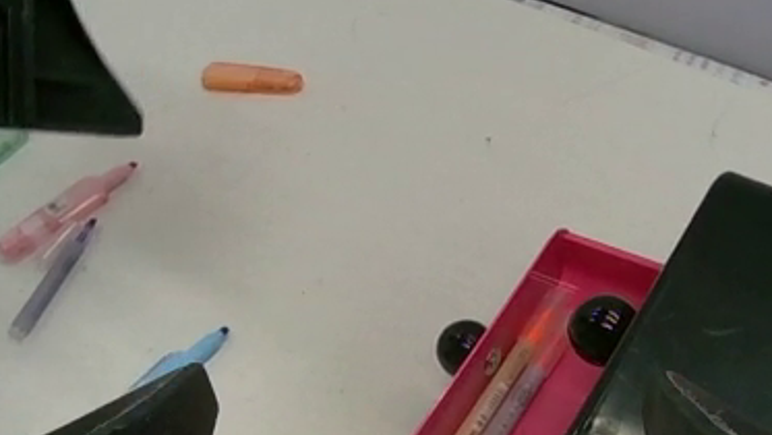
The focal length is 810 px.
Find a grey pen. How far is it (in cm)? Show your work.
Location: (75, 247)
Endpoints: (14, 339), (93, 217)
Apparent span = sqrt((93 - 14)**2 + (339 - 217)**2) = 145 px
Real span ~ 10.5 cm
Depth = focal length * real span / apparent span = 810 * 10.5 / 145 = 58.7 cm
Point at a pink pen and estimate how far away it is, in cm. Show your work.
Location: (83, 195)
Endpoints: (1, 257), (135, 161)
Apparent span = sqrt((135 - 1)**2 + (257 - 161)**2) = 165 px
Real span ~ 12.0 cm
Depth = focal length * real span / apparent span = 810 * 12.0 / 165 = 58.9 cm
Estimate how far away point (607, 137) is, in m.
0.63
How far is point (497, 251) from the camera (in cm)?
56.5
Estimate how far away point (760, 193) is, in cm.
34.0
